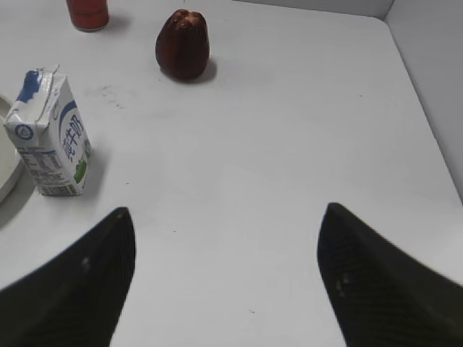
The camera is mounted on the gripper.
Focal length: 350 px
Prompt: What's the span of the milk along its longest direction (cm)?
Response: Roughly 12.2cm.

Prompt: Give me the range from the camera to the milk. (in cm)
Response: 30.1cm, roughly.

